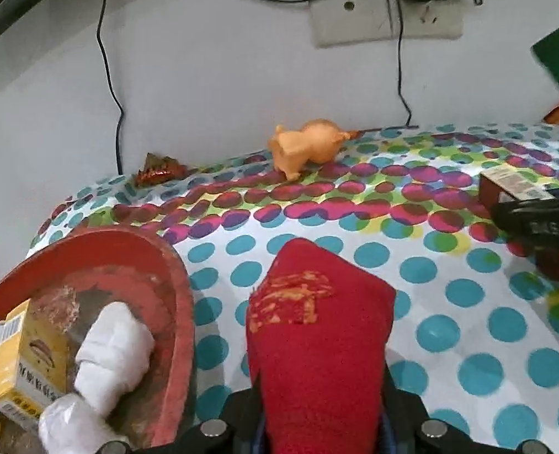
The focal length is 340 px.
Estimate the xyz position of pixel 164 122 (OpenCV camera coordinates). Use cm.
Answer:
(-14.9, -13.6, 40.5)

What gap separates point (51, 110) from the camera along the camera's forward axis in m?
0.389

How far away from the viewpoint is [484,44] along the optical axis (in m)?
0.309

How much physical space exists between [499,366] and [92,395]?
0.218m

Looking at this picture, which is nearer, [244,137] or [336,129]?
[336,129]

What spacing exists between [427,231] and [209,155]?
298 millimetres

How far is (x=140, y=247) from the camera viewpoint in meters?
0.254

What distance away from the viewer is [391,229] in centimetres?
23.8

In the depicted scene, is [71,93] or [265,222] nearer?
[265,222]

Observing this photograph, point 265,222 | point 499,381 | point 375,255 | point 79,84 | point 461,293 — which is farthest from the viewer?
point 79,84

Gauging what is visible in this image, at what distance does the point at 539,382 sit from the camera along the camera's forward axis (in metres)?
0.116

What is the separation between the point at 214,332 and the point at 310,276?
0.382ft

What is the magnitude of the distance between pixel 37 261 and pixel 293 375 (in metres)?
0.330

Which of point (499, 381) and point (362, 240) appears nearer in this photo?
point (499, 381)

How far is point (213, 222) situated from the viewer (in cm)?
30.8

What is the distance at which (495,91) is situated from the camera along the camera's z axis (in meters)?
0.340

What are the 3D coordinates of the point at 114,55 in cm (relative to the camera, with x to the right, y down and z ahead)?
(-21.0, -21.8, 35.0)

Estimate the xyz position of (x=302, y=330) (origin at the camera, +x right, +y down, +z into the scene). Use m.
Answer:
(0.006, 0.029, 0.093)

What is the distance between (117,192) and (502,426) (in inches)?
17.21

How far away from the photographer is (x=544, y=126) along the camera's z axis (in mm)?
337

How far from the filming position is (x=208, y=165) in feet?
1.394

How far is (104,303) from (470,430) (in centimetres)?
27.4

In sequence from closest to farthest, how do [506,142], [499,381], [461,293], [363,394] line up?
[363,394]
[499,381]
[461,293]
[506,142]
